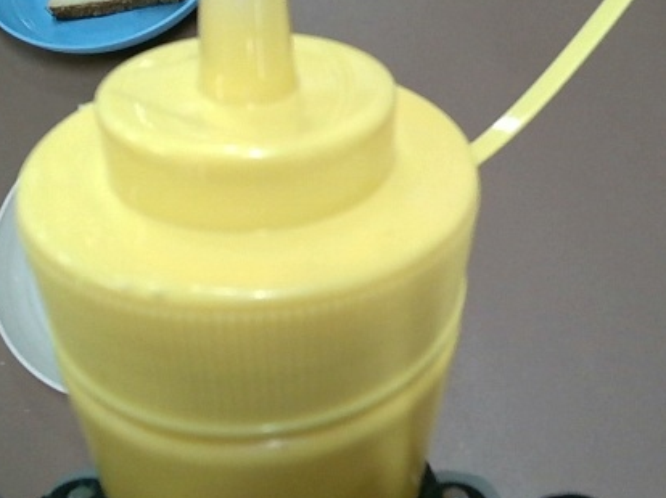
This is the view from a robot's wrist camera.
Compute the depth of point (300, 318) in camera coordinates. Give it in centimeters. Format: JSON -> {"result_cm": 6.4}
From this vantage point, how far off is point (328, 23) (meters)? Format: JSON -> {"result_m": 0.457}
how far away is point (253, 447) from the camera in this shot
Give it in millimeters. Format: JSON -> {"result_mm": 74}
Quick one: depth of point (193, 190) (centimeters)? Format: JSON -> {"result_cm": 6.6}
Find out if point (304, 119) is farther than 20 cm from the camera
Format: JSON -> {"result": false}
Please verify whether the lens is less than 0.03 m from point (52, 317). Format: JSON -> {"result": false}
